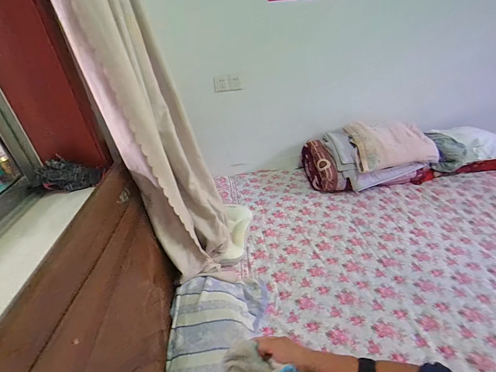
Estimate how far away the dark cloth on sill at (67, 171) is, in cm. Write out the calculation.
Opposite edges: (37, 168), (95, 185)
Physical size ≈ 21.1 cm
Size in pixels = sqrt((95 - 37)^2 + (185 - 168)^2) = 60 px
Focal length ≈ 270 px
Depth = focal length * physical size / size in pixels = 270 * 21.1 / 60 = 95.0 cm
